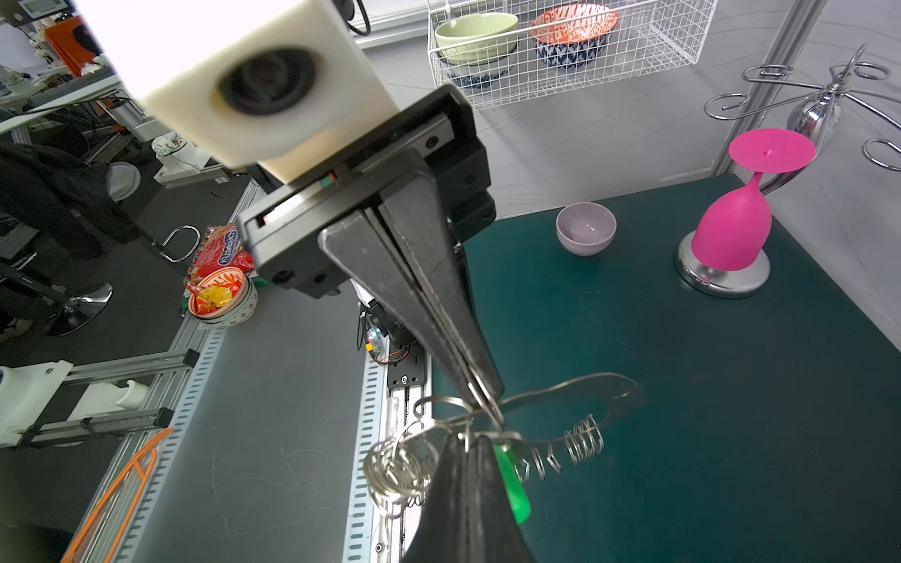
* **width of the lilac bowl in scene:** 0.12m
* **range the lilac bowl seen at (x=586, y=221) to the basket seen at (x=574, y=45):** 0.36m
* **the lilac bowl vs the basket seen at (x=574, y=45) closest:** The basket
